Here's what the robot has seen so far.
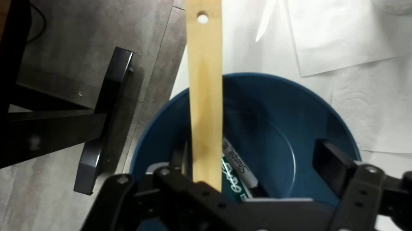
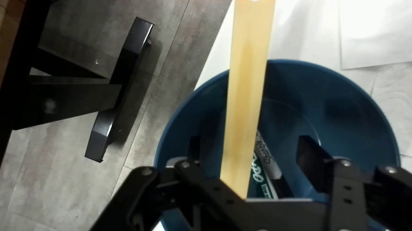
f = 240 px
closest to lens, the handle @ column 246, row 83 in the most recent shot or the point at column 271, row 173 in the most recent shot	the handle @ column 246, row 83 in the most recent shot
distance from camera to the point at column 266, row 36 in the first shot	0.230 m
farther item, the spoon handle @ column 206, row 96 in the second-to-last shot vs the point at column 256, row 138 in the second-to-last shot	the point at column 256, row 138 in the second-to-last shot
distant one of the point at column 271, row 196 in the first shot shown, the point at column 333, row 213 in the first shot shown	the point at column 271, row 196 in the first shot shown
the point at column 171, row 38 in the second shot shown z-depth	1.018 m
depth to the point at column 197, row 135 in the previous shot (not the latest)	0.160 m
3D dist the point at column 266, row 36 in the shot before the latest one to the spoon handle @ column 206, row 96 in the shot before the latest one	0.113 m
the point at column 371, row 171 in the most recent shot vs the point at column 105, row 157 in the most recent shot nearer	the point at column 371, row 171 in the most recent shot
